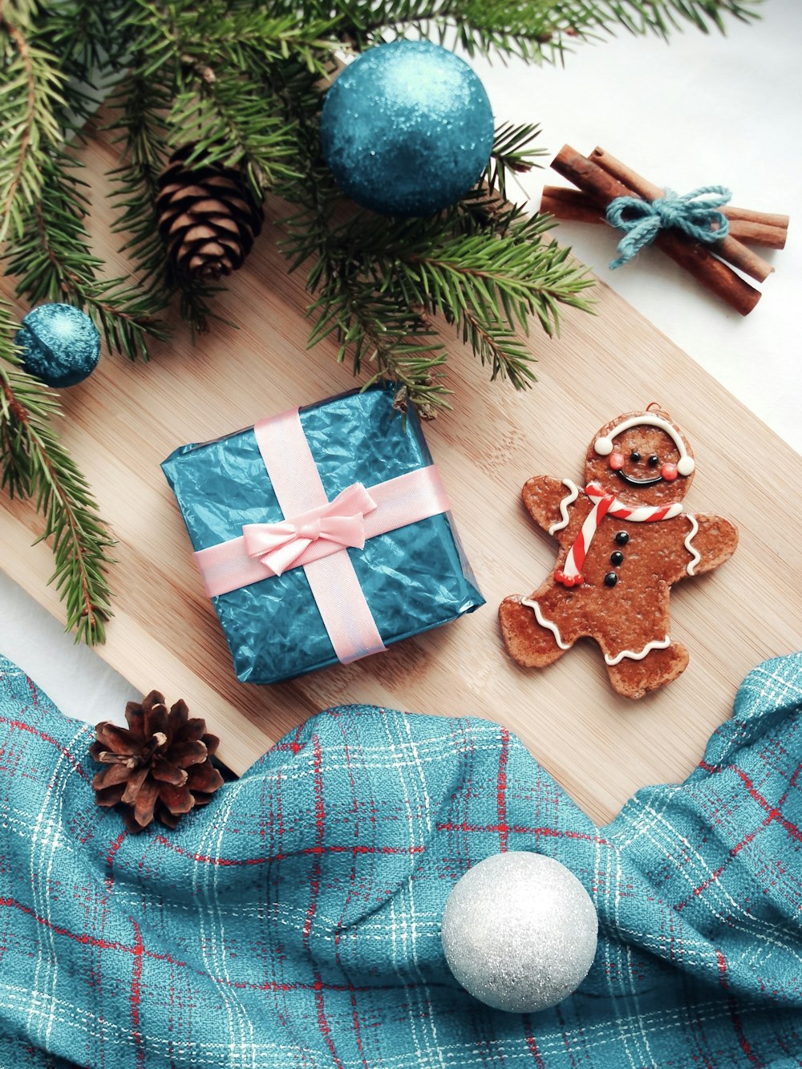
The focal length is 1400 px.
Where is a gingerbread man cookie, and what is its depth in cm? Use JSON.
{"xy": [618, 554], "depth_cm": 51.8}
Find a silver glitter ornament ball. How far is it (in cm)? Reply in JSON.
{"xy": [519, 933], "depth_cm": 45.7}
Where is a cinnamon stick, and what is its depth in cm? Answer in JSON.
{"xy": [596, 214], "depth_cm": 52.9}
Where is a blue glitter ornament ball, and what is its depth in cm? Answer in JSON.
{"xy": [407, 128], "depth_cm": 41.8}
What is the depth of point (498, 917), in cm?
46.0
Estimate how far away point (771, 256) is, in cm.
54.1
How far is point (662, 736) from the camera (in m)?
0.528
